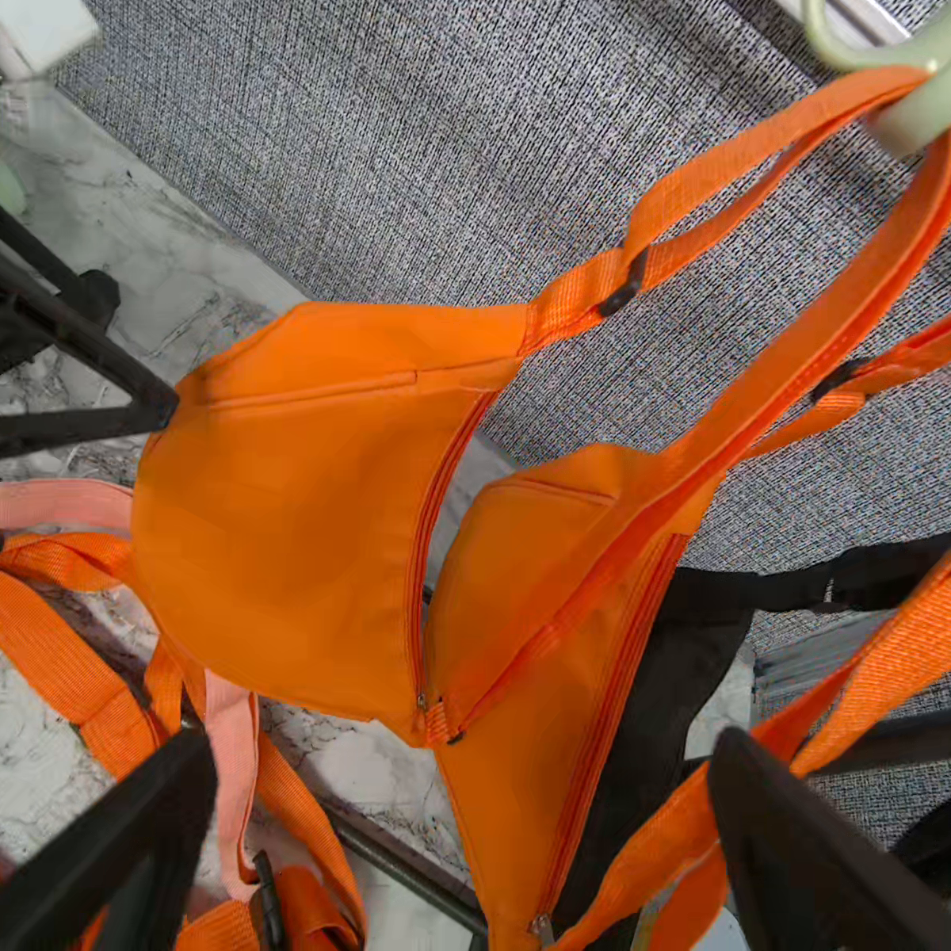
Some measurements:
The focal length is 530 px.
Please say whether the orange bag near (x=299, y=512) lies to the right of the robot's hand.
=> No
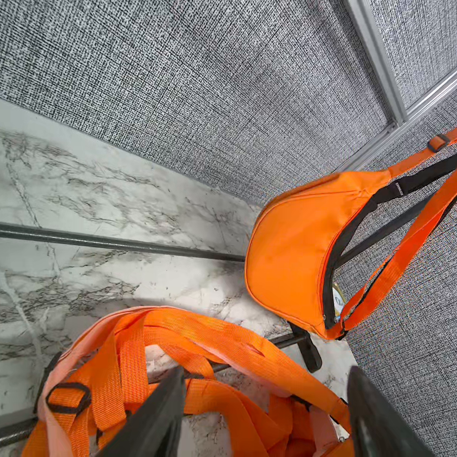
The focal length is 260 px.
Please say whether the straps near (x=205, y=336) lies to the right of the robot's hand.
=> No
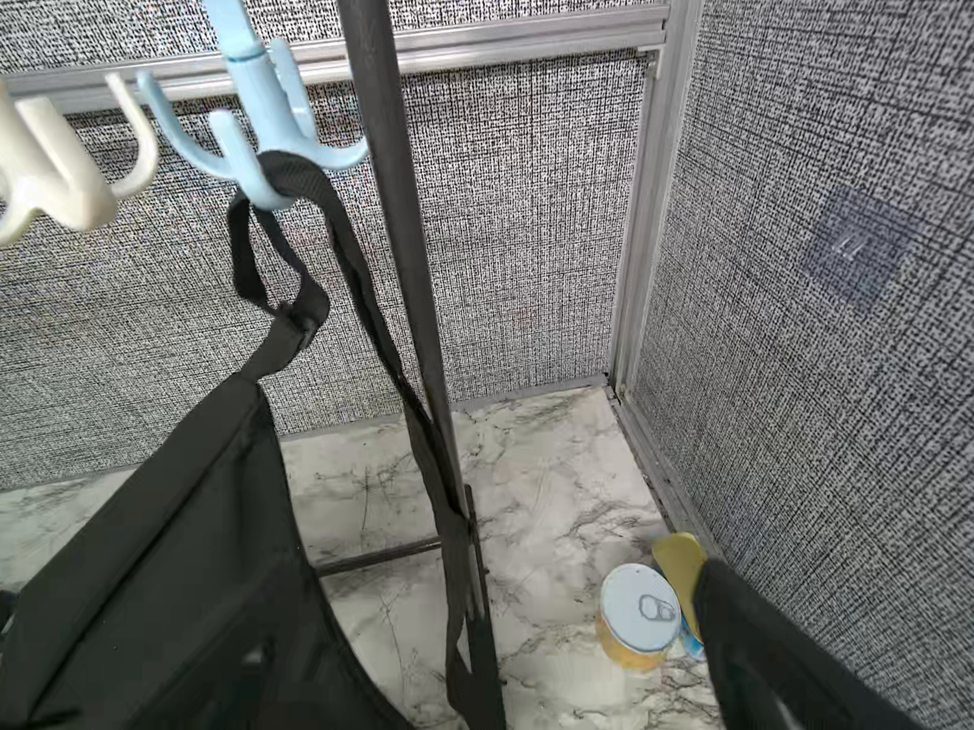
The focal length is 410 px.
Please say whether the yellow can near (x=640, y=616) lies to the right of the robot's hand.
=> Yes
